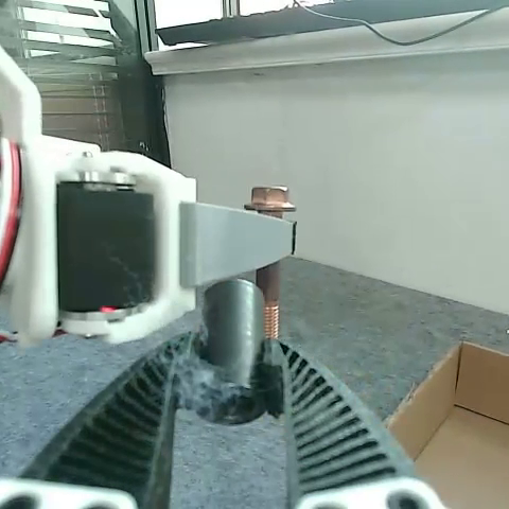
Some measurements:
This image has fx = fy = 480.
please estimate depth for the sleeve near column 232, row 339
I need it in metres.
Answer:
It's about 0.113 metres away.
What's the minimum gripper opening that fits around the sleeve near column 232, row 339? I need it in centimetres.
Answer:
1.4 centimetres wide.
